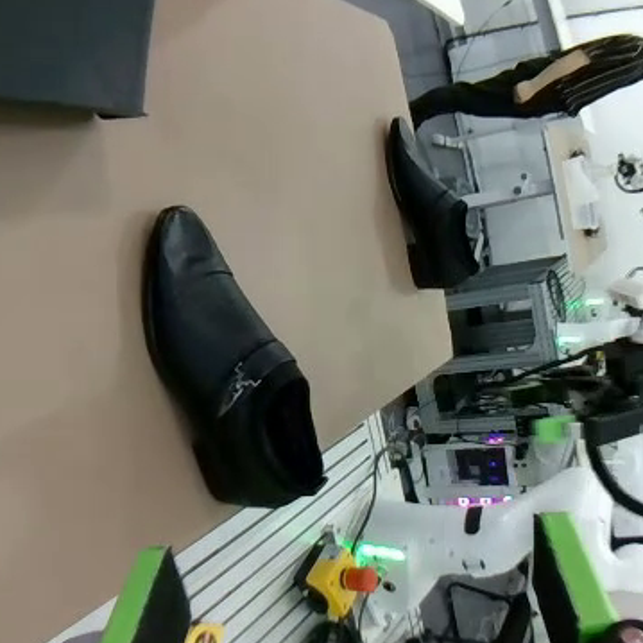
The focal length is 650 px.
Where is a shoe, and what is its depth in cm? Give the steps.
Location: (235, 382)
Edge pixels: (160, 214), (287, 502)
Apparent size = √((287 − 160)² + (502 − 214)²) = 315 px
Physical size ≈ 26.8 cm
Distance = focal length × physical size ÷ apparent size = 650 × 26.8 ÷ 315 = 55.3 cm
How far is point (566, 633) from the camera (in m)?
0.110
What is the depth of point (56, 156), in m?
0.450
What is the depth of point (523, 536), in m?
0.911
